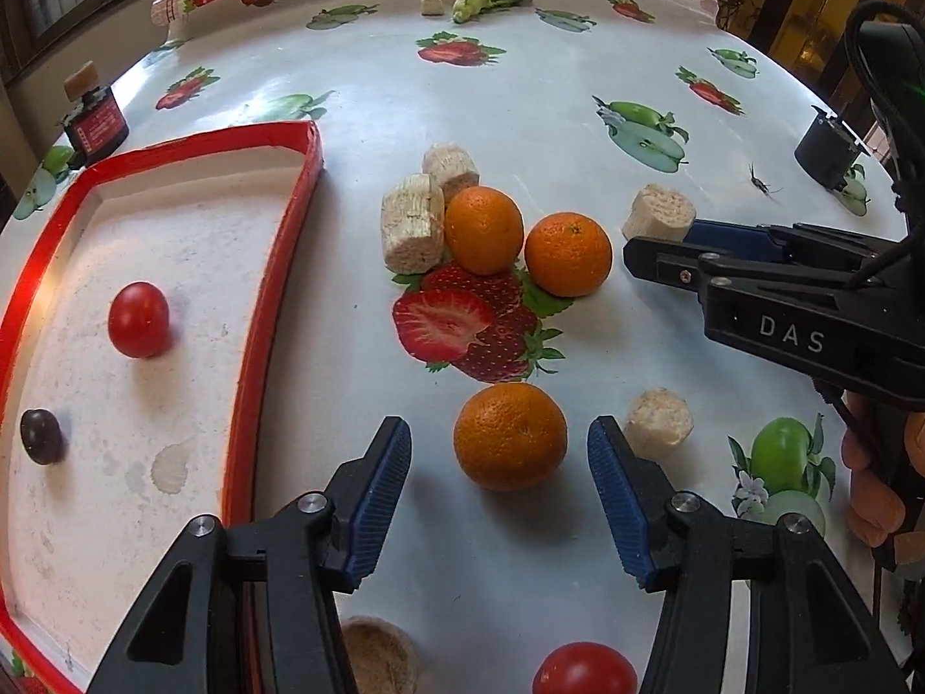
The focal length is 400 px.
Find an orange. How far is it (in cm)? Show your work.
Location: (509, 433)
Edge pixels: (453, 436), (566, 436)
Apparent size = 566 - 453 = 113 px
Actual size: about 3.4 cm
Depth = focal length * actual size / apparent size = 400 * 3.4 / 113 = 12.0 cm
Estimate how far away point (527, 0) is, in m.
0.386
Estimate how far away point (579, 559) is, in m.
0.118
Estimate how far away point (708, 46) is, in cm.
43.0
